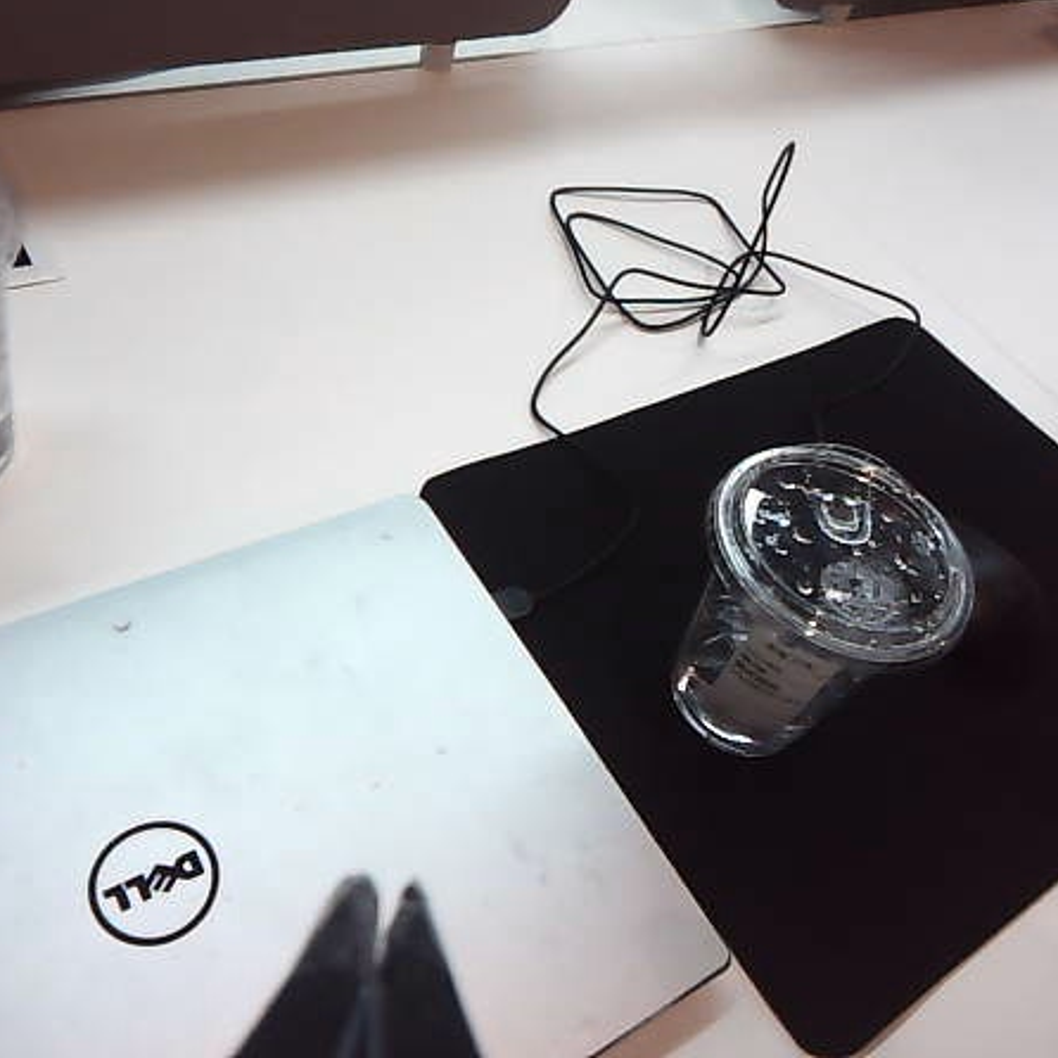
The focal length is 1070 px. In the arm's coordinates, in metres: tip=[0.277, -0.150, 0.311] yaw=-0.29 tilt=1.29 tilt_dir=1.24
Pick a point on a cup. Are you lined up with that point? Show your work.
Cup: pixel (840, 584)
Where the gripper would land if lowered vertically: below the image
Offset right in the image ≈ 0.156 m
Offset up in the image ≈ 0.202 m
Image right, in the arm's axes = (cos(yaw), sin(yaw)) = (cos(-0.29), sin(-0.29)) = (0.958, -0.286)
Image up, in the arm's axes = (-sin(yaw), cos(yaw)) = (0.286, 0.958)
Move = offset right × image right + offset up × image up = 0.156 × (0.958, -0.286) + 0.202 × (0.286, 0.958) = (0.207, 0.149) m
Goal = tip + move = (0.277, -0.150) + (0.207, 0.149) = (0.484, -0.001) m
Distance to move = √(0.207² + 0.149²) = 0.255 m
Lined up (within 0.02 m)? 0.255 ≥ 0.02, so no
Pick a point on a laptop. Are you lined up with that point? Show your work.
Laptop: pixel (67, 831)
Where the gripper would land if lowered vertically: below the image
Offset right in the image ≈ -0.093 m
Offset up in the image ≈ 0.132 m
Image right, in the arm's axes = (cos(yaw), sin(yaw)) = (cos(-0.29), sin(-0.29)) = (0.958, -0.286)
Image up, in the arm's axes = (-sin(yaw), cos(yaw)) = (0.286, 0.958)
Move = offset right × image right + offset up × image up = -0.093 × (0.958, -0.286) + 0.132 × (0.286, 0.958) = (-0.051, 0.153) m
Goal = tip + move = (0.277, -0.150) + (-0.051, 0.153) = (0.226, 0.003) m
Distance to move = √((-0.051)² + 0.153²) = 0.161 m
Lined up (within 0.02 m)? 0.161 ≥ 0.02, so no
